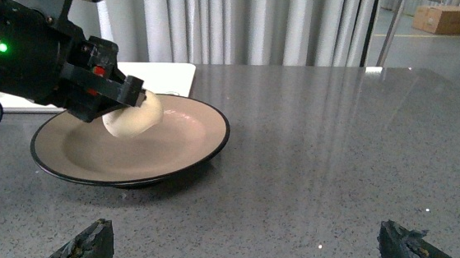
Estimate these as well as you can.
Q: Determine how far the end effector tips are from the plate seen at (74,149).
1: 31.8 centimeters
2: 21.6 centimeters
A: 1
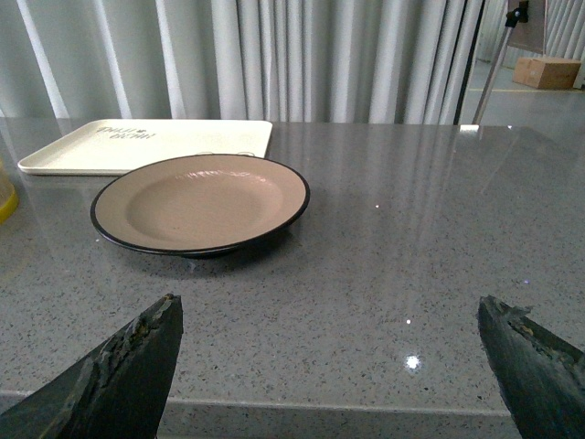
Q: Determine how far the end effector tips are from the plate seen at (196,206).
1: 34.4 centimeters
2: 22.8 centimeters
A: 1
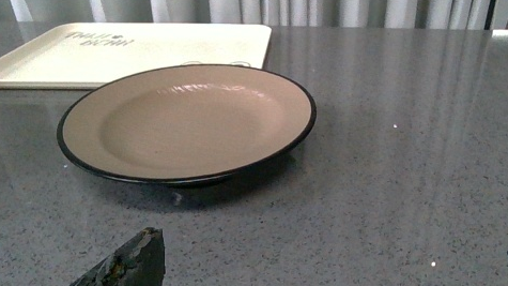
Q: Determine how far the end effector tips are from the plate seen at (187,124).
1: 67.9 centimeters
2: 33.9 centimeters
A: 2
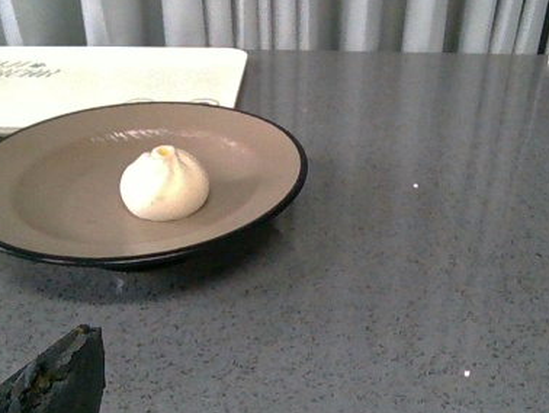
Q: Determine how far the end effector tips are from the plate seen at (38,195).
1: 68.1 centimeters
2: 7.6 centimeters
3: 15.8 centimeters
4: 32.8 centimeters
A: 4
